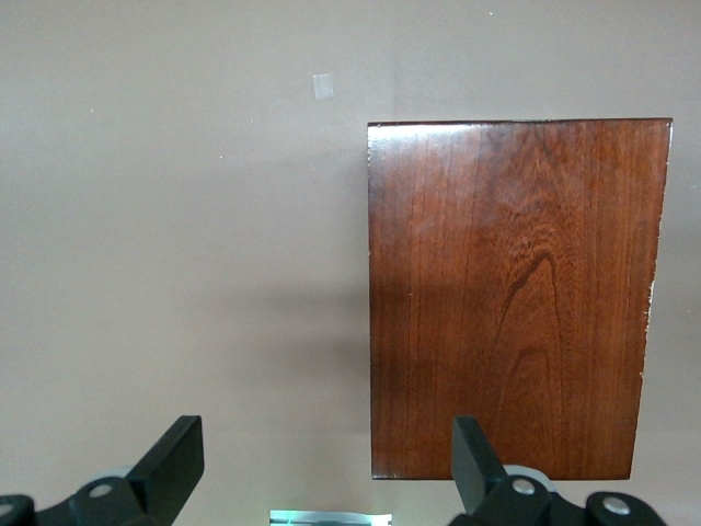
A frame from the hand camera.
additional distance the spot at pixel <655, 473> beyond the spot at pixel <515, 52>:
10 cm.
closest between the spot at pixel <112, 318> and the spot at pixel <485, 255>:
The spot at pixel <485, 255>.
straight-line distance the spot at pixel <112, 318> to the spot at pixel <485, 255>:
54 cm.
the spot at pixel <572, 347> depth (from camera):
39 cm.
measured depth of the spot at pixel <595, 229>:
37 cm.
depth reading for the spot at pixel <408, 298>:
39 cm.
